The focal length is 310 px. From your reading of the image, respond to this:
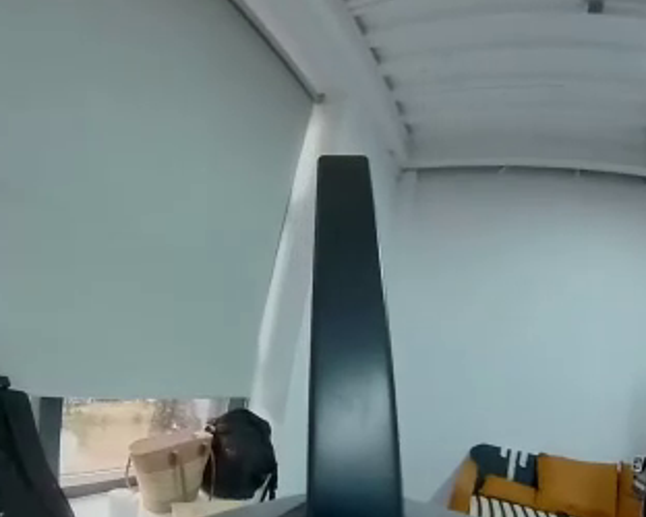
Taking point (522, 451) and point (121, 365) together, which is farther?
point (522, 451)

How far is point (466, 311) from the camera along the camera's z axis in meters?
2.153

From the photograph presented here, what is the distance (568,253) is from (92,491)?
10.063 ft

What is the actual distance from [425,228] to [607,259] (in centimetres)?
142.2

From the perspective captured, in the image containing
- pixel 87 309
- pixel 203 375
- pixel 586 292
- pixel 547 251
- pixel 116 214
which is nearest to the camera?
pixel 87 309

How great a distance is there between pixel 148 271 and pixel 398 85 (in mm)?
2080

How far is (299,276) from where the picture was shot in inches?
64.69

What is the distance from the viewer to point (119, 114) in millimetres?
1007

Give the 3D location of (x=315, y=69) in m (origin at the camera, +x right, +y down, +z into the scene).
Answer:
(-0.051, -1.177, 1.894)

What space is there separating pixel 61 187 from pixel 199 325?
2.427ft

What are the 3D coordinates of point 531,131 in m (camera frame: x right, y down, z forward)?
(1.553, -1.051, 2.155)

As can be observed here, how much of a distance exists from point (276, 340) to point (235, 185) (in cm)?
78.7

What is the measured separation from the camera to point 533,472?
1450 millimetres

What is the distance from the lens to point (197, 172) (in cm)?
130.6

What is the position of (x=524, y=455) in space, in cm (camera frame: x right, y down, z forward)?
(134.5, 123.6, 154.8)

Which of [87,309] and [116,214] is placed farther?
[116,214]

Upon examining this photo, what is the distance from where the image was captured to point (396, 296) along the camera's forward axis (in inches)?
95.91

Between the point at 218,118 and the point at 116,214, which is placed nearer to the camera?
the point at 116,214

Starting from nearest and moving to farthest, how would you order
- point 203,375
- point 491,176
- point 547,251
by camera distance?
1. point 203,375
2. point 547,251
3. point 491,176

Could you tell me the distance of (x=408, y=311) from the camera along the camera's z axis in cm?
234.8

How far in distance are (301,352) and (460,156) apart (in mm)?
2112

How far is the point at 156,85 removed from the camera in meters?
1.125

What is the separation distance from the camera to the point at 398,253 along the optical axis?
2.575 metres
